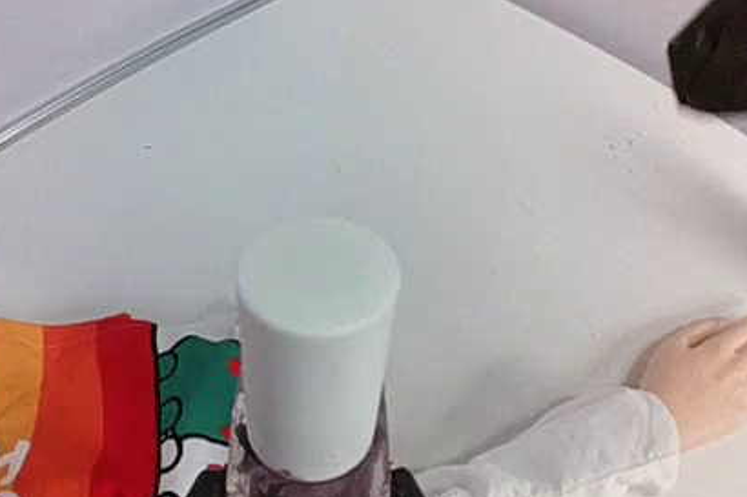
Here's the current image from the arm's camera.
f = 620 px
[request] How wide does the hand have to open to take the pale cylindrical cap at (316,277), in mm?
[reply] 14mm wide.
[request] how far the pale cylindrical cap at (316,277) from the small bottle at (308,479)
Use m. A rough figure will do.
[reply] approx 0.03m
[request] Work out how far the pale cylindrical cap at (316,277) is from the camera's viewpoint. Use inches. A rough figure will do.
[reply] About 2in from the camera.
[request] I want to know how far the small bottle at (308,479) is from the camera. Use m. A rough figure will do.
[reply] Its depth is about 0.07m.
